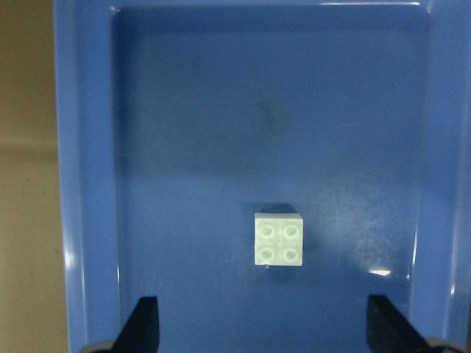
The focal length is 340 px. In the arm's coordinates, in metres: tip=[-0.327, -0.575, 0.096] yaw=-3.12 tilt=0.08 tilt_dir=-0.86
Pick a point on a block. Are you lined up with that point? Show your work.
Block: at (278, 231)
Spot straight below the gripper: (261, 252)
Gap right in the image ≈ 0.012 m
Gap up in the image ≈ 0.016 m
Image right, in the arm's axes = (cos(yaw), sin(yaw)) = (cos(-3.12), sin(-3.12)) = (-1.000, -0.022)
Image up, in the arm's axes = (-sin(yaw), cos(yaw)) = (0.022, -1.000)
Move = gap right · image right + gap up · image up = 0.012 · (-1.000, -0.022) + 0.016 · (0.022, -1.000) = (-0.012, -0.016) m
Goal = tip + move = (-0.327, -0.575) + (-0.012, -0.016) = (-0.339, -0.591) m
Distance to move = √((-0.012)² + (-0.016)²) = 0.02000 m
Lined up (within 0.02 m)? 0.02000 ≥ 0.02, so no
